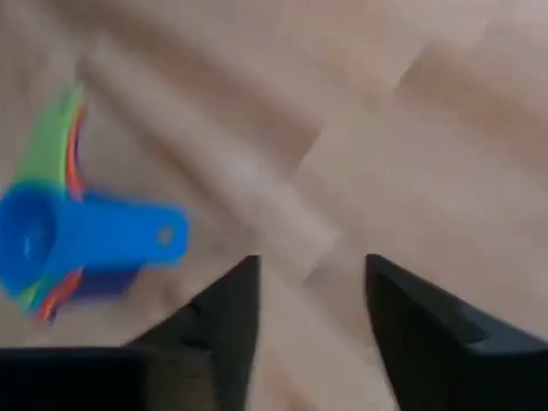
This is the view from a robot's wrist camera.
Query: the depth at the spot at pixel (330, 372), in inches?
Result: Looks like 8.2 in.
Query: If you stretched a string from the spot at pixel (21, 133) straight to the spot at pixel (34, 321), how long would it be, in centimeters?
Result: Straight line: 17.3 cm.
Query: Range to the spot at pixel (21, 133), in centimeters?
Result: Roughly 34.8 cm.
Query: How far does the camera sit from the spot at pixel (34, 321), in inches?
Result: Estimated at 11.8 in.
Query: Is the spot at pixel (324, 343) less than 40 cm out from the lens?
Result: yes
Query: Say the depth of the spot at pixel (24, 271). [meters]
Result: I'd say 0.220 m.
